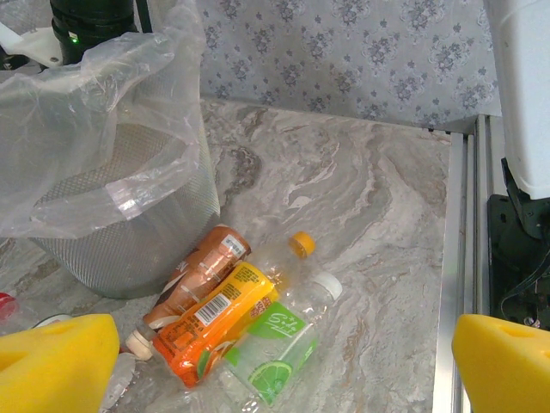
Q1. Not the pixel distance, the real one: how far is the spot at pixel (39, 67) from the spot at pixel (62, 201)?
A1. 14.0 cm

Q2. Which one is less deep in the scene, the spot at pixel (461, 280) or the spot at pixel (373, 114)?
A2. the spot at pixel (461, 280)

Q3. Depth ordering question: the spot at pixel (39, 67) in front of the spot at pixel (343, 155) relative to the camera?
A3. yep

